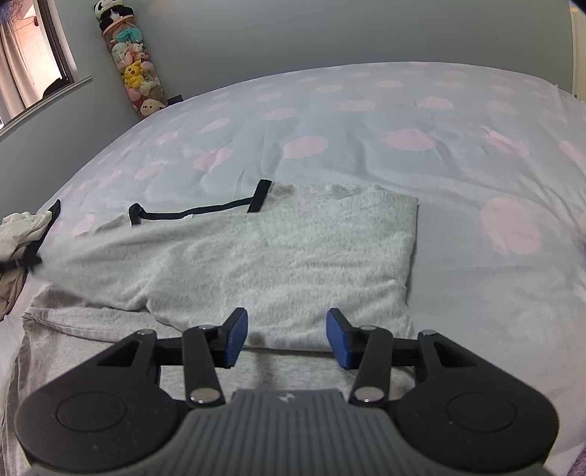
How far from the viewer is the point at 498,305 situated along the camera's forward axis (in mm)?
145

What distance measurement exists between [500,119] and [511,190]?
22.7 centimetres

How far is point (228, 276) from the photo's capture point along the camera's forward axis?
8.40 inches

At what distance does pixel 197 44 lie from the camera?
140.6 cm

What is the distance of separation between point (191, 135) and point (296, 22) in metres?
1.252

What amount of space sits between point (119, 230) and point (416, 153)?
0.376 meters

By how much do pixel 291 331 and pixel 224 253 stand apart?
105mm

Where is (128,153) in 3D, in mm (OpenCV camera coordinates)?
(-421, -220, 594)

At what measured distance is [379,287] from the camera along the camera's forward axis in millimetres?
166

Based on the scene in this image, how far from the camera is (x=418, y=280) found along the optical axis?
177 mm

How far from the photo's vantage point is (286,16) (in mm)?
1207

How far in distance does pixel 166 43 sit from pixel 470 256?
6.912 ft

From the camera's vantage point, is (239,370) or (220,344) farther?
(239,370)

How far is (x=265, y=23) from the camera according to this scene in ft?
4.116

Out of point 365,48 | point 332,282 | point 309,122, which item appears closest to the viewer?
point 332,282

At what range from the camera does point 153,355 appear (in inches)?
2.77

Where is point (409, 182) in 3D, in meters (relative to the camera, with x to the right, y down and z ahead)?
(0.117, -0.057, 0.259)

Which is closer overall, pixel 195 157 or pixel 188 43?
pixel 195 157

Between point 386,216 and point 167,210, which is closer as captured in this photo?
point 386,216

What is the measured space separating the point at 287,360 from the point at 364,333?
8.2 centimetres

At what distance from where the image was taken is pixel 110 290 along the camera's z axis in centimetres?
23.0

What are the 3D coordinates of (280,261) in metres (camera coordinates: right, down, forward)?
(-0.010, 0.018, 0.213)

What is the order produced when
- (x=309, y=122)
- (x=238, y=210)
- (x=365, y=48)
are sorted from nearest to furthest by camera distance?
(x=238, y=210)
(x=309, y=122)
(x=365, y=48)
